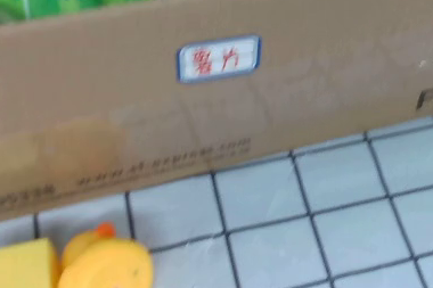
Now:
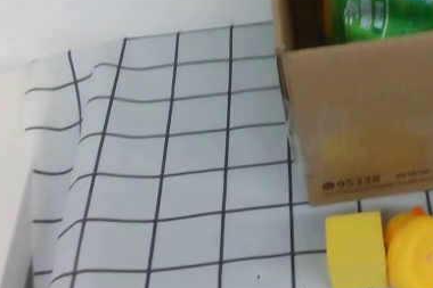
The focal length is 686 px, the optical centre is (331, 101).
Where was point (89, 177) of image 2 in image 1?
out of view
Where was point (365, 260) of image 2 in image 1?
out of view
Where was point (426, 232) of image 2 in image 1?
[109, 260]
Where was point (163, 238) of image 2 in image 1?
out of view
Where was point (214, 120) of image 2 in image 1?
out of view
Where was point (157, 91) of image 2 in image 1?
out of view
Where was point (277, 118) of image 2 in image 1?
out of view
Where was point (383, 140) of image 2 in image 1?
[42, 148]
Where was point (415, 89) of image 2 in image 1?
[65, 87]
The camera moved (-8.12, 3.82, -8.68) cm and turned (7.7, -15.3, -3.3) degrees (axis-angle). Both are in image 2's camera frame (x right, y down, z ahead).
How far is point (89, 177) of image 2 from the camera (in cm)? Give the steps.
Match in image 1: out of view, so can't triangulate
Depth by eye ≈ 52.0 cm
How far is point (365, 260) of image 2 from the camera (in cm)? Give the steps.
Match in image 1: out of view, so can't triangulate
Depth by eye ≈ 41.8 cm
